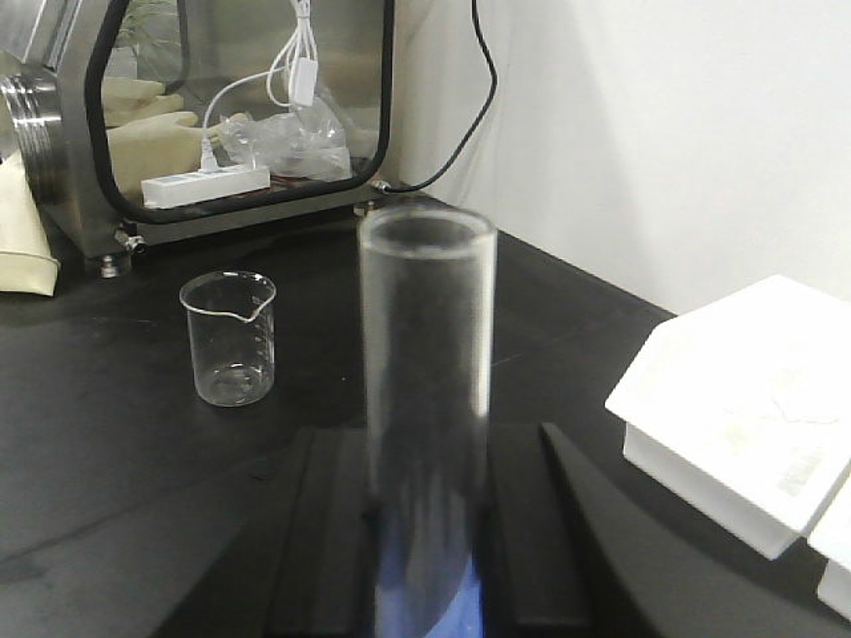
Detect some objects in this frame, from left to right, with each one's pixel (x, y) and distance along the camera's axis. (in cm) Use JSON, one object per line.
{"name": "beige glove", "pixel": [27, 265], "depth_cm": 73.1}
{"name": "metal glove box", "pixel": [101, 97], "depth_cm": 69.4}
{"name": "beige glove", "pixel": [124, 100], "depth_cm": 78.0}
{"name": "white power strip", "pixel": [166, 192], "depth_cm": 78.8}
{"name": "beige glove", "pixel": [168, 144], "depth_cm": 80.0}
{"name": "glass beaker", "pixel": [229, 313], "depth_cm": 55.2}
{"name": "clear plastic bag", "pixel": [305, 141], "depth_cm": 91.6}
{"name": "glass beaker", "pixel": [427, 273], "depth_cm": 8.7}
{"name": "white plastic box", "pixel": [738, 404], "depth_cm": 57.9}

